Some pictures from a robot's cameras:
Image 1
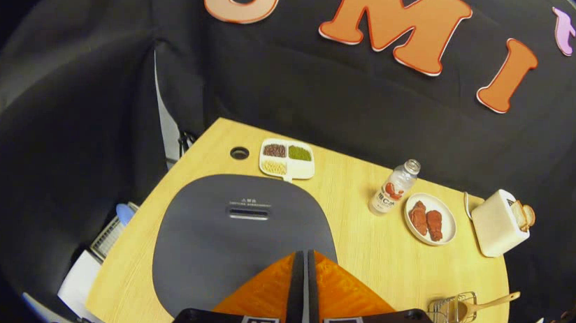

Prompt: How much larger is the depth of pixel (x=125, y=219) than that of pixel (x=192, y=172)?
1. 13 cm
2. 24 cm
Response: 2

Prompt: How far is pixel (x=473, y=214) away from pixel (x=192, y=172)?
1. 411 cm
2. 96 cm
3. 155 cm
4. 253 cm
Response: 2

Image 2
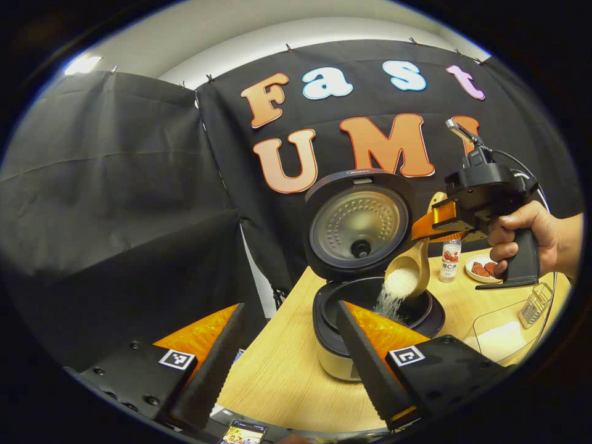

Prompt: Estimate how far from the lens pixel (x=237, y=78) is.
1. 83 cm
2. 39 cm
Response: 1

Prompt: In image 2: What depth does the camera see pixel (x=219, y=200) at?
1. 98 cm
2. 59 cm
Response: 1

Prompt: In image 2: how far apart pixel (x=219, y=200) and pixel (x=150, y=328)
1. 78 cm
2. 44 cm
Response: 1

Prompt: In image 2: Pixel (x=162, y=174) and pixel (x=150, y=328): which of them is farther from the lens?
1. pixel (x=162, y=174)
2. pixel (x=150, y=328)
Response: 1

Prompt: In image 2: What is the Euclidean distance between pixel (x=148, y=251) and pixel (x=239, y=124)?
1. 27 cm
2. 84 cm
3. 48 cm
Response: 2

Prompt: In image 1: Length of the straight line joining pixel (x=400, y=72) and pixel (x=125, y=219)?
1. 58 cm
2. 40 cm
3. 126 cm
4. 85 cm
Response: 3

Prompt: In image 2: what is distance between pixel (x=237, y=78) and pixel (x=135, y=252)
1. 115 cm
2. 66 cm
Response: 1

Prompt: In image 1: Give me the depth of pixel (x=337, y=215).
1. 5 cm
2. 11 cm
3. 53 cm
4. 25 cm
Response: 3

